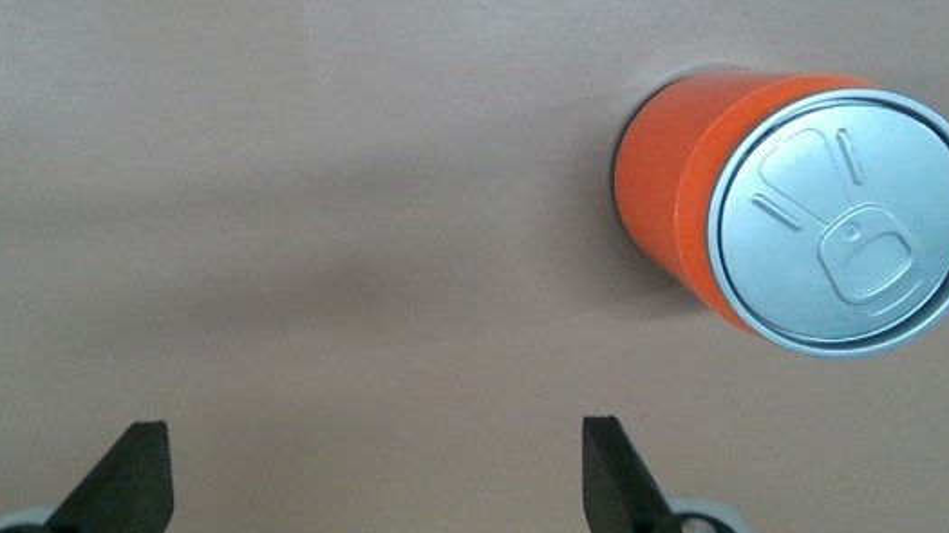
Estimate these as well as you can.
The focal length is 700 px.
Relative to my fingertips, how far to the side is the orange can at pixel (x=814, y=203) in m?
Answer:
Right 0.249 meters.
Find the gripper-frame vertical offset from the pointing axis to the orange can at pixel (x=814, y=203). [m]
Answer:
Up 0.012 meters.
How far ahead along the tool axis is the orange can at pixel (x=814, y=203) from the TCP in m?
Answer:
~0.257 meters.
